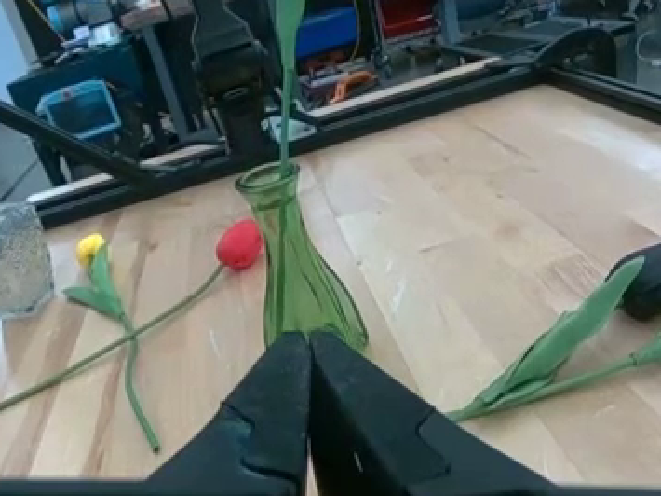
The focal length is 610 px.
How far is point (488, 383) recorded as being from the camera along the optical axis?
1.087 ft

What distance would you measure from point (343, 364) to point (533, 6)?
161.83 inches

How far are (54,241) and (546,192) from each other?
1.728 ft

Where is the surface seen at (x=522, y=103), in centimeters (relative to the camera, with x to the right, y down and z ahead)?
(21.5, -16.4, 71.2)

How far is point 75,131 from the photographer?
2.50m

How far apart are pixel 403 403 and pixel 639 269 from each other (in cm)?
29.1

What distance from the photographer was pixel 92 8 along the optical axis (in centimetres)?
244.5

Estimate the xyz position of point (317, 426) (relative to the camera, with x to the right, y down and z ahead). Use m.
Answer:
(-0.002, 0.026, 0.088)

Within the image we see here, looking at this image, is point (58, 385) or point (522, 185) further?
point (522, 185)

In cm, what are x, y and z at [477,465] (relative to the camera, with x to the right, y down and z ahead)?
(1.5, 2.2, 6.3)

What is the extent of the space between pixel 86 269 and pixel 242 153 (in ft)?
0.85

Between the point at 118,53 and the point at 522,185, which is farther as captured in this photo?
the point at 118,53

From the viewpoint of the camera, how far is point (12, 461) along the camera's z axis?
350mm

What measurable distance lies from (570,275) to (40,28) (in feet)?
15.11

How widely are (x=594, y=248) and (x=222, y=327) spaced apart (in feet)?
0.86

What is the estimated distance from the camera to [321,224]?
1.811 feet

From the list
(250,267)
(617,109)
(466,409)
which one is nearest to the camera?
(466,409)

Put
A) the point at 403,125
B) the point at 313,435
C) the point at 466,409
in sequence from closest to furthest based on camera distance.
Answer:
the point at 313,435
the point at 466,409
the point at 403,125

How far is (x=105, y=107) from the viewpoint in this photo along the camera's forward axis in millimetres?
2489

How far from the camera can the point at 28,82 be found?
2.40 meters

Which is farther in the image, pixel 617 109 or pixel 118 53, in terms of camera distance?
pixel 118 53

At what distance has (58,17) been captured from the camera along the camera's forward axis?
95.84 inches

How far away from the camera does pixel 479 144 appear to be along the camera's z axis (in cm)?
63.4
